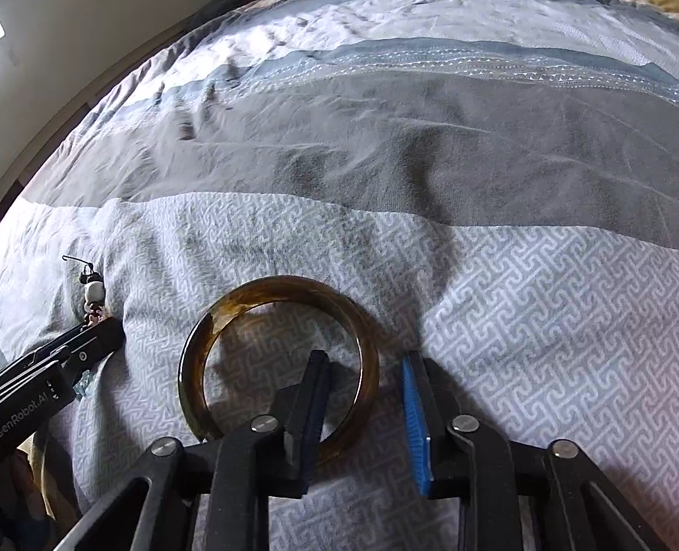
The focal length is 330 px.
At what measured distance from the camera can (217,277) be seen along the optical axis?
140 millimetres

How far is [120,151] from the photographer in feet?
1.091

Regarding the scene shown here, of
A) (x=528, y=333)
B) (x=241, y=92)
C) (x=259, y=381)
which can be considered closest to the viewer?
(x=528, y=333)

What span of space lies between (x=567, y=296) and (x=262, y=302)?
10.9cm

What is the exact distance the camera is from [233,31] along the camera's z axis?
0.670 meters

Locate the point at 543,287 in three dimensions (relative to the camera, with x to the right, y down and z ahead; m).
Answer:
(0.068, 0.004, 0.096)

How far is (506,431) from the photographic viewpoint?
78 mm

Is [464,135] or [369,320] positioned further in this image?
[464,135]

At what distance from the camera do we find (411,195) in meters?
0.130

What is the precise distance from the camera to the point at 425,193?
13.0cm

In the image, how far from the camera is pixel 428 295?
10.9cm

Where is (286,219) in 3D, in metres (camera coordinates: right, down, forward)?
(-0.023, -0.024, 0.142)

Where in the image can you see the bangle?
[279, 368]

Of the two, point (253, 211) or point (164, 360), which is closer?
point (164, 360)

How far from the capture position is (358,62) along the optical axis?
0.253m

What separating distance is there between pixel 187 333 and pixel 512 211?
14.1 cm

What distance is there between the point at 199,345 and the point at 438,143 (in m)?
0.139

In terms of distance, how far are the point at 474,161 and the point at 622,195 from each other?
2.86 inches
